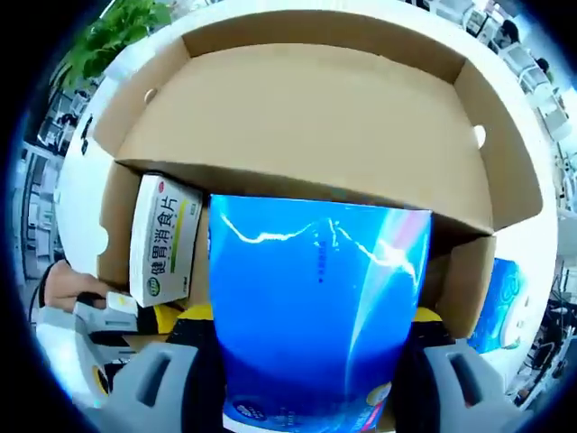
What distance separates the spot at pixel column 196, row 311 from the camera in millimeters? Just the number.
80

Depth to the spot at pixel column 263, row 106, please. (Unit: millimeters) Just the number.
96

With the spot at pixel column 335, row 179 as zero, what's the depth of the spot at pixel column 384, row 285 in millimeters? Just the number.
-20

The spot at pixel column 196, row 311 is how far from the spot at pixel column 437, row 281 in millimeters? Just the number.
158

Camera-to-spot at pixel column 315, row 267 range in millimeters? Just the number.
61

